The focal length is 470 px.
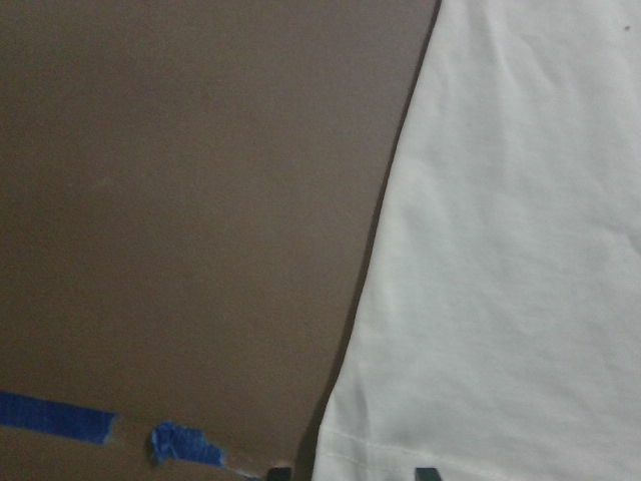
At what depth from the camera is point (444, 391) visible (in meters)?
0.169

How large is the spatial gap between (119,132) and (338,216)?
0.084 meters

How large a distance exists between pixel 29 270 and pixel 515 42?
20.4 cm

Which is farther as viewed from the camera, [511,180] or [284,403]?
[511,180]

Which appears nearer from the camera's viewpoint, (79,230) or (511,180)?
(79,230)

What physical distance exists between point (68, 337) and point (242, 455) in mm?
70

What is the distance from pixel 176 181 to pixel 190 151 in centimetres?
1.2

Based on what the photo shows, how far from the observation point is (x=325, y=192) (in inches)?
6.83

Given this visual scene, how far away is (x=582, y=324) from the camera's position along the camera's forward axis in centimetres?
18.1

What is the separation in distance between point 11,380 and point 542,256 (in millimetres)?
194

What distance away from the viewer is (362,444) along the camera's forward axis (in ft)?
0.532

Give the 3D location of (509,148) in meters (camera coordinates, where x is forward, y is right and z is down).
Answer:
(0.186, 0.075, -0.038)

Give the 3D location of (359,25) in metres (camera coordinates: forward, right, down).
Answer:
(0.184, 0.015, -0.086)

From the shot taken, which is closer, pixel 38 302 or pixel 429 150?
pixel 38 302

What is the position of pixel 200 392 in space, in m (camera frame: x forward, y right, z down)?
(0.158, -0.041, 0.051)

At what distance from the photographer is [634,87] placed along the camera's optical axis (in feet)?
0.653

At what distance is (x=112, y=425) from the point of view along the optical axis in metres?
0.153

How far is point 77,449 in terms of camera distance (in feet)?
0.494

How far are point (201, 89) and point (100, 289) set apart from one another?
8.0cm

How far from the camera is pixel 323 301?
16.8 cm

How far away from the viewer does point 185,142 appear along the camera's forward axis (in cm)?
16.9
